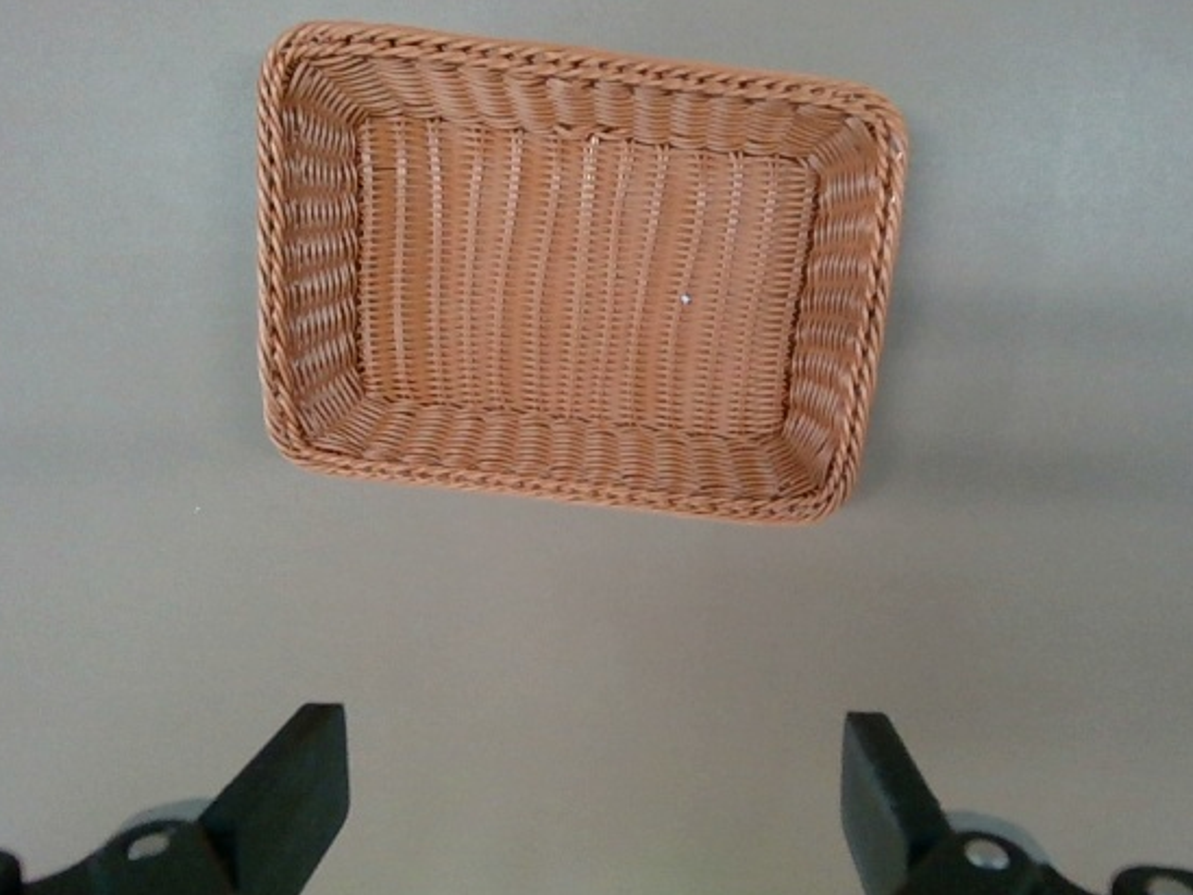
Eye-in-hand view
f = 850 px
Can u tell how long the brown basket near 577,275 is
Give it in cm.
34.5
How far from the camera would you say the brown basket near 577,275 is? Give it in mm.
519
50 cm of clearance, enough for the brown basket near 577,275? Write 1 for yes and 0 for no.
1
